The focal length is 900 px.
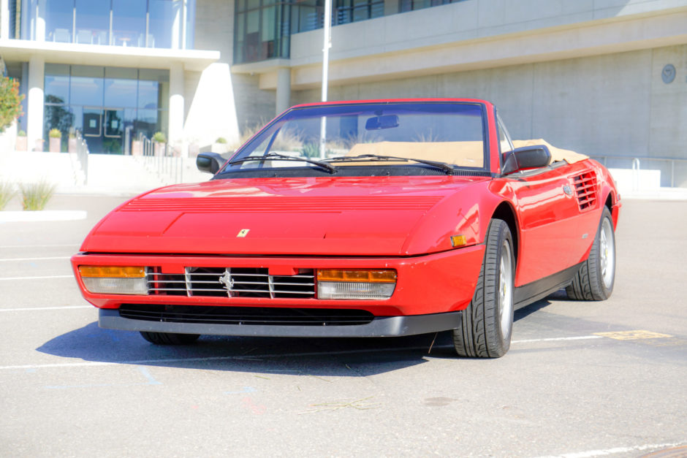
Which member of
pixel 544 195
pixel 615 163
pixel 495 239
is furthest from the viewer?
pixel 615 163

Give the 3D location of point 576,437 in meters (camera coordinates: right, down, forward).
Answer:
(0.88, 0.79, 3.42)

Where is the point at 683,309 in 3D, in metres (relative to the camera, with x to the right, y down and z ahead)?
(2.55, 0.60, 6.77)

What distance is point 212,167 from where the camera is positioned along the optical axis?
19.6 ft

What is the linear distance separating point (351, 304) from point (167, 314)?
1.01 meters

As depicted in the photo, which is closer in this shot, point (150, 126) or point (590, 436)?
point (590, 436)

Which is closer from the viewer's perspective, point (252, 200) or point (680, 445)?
point (680, 445)

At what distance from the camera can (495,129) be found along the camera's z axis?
5.56m

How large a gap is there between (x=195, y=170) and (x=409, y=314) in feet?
104

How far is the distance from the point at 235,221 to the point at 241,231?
0.40ft

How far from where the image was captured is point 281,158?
5.60 meters

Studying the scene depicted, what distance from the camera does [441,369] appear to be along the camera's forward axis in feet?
14.9

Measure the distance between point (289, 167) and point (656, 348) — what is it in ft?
7.91

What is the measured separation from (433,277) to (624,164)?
30.4m

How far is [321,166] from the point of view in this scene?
5.41 m

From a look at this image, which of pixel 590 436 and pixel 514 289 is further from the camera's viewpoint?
pixel 514 289

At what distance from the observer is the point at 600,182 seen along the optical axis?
6988 mm

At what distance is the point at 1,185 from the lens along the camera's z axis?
54.5 ft

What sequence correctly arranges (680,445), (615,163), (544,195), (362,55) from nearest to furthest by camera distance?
1. (680,445)
2. (544,195)
3. (615,163)
4. (362,55)

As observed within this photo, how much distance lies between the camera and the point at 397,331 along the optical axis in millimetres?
4152

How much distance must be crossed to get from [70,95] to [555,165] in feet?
130

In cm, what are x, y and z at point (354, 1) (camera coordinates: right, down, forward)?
(51, -1099, 4362)

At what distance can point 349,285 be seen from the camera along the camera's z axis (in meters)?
4.08
